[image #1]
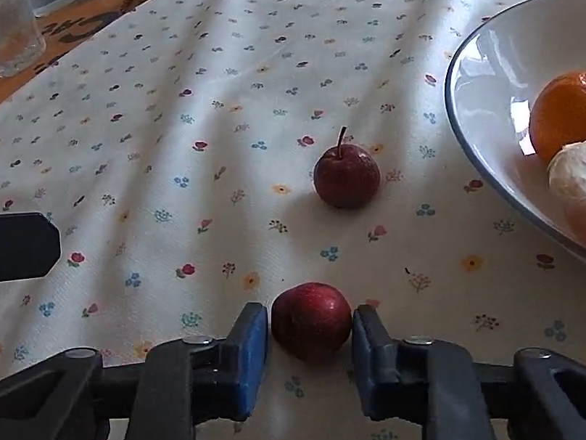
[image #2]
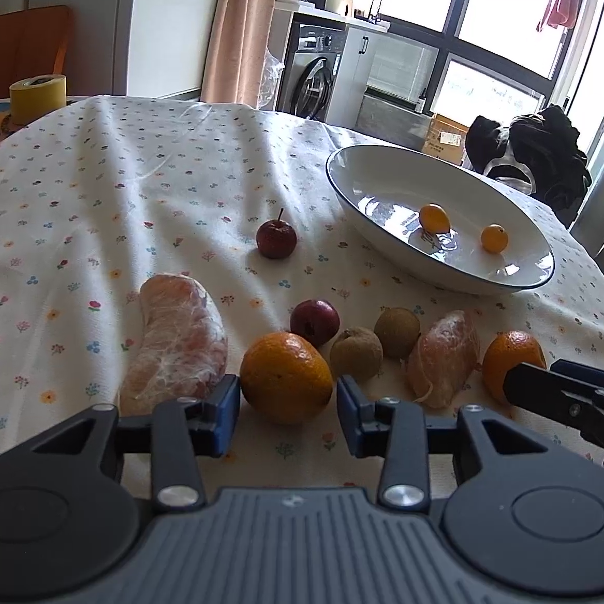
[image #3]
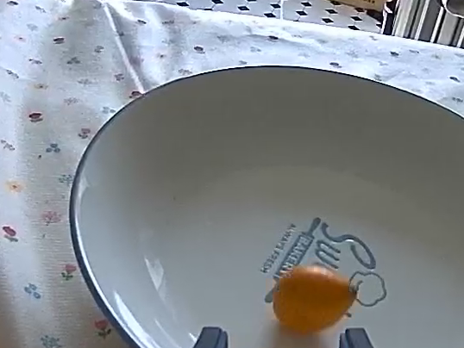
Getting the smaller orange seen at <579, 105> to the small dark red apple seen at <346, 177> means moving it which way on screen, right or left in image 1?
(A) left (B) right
(A) left

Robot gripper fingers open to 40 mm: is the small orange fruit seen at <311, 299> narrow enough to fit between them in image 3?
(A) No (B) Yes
(B) Yes

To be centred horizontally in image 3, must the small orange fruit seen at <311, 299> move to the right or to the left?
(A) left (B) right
(A) left

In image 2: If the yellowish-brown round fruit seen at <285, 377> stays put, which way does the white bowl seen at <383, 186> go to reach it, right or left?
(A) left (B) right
(A) left

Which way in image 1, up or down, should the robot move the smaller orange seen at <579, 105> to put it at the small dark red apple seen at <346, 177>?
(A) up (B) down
(B) down

